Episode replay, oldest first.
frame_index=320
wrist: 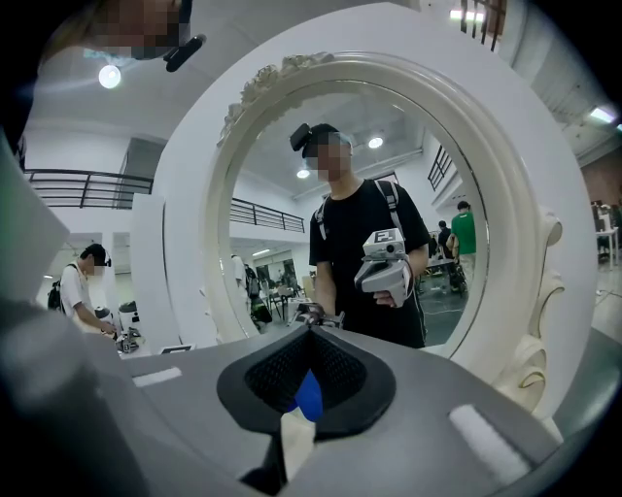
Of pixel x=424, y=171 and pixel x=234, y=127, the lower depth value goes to pixel x=234, y=127.
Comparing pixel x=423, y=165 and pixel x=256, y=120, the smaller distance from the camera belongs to pixel x=256, y=120.
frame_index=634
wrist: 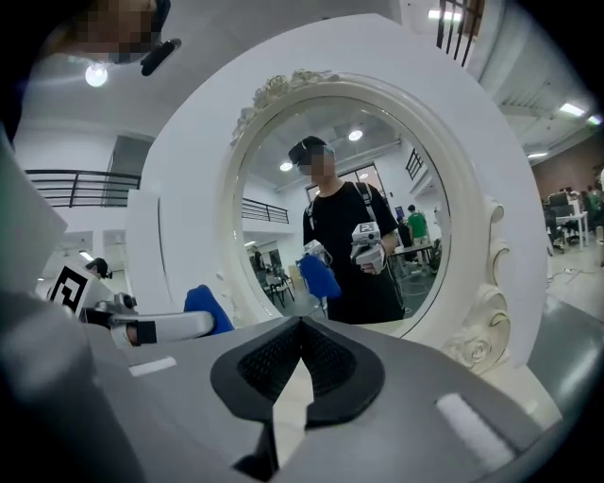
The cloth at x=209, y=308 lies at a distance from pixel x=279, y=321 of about 3.6 in.
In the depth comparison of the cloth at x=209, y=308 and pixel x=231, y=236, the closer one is the cloth at x=209, y=308.
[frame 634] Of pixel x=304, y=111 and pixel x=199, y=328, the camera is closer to pixel x=199, y=328.
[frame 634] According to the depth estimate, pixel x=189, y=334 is 3.9 in from the camera.
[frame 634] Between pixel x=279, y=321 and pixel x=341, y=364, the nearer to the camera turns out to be pixel x=341, y=364.
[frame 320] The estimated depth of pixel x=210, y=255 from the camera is 12.9 in.
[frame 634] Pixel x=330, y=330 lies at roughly 3.2 in from the camera.
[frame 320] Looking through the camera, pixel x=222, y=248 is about 13.7 in away.
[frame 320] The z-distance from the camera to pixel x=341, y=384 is 2.6 in.
